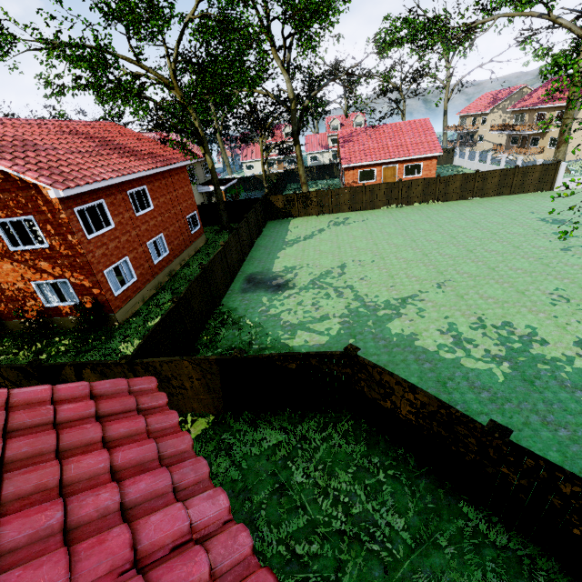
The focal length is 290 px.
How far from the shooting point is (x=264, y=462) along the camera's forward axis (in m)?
7.70

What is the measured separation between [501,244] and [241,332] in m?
16.5

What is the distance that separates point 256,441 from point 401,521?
12.9ft

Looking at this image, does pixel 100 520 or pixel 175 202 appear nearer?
pixel 100 520

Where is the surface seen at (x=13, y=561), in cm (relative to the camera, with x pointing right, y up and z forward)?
(-235, -229, 246)

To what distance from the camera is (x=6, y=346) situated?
14219 mm

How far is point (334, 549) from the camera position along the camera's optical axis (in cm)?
593

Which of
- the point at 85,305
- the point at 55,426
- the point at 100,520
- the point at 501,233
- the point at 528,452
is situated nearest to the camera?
the point at 100,520

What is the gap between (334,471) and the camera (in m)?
7.27

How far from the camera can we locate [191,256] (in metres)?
23.0

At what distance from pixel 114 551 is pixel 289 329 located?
1031 cm

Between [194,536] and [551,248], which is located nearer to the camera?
[194,536]

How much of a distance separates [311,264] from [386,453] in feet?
41.9

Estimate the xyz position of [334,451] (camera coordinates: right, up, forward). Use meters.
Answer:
(1.13, -4.18, 7.58)

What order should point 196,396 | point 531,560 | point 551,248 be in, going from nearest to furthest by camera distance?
point 531,560, point 196,396, point 551,248

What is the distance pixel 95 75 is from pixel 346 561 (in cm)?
2308

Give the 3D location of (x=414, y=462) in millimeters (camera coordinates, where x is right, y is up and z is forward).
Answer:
(3068, -4268, 7246)

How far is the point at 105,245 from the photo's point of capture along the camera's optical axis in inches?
560

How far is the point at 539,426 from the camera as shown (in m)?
7.68

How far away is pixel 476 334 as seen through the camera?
11.1 meters

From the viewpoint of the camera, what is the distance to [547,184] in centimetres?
2609

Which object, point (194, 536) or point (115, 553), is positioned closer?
point (115, 553)

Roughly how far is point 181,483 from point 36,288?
50.9ft
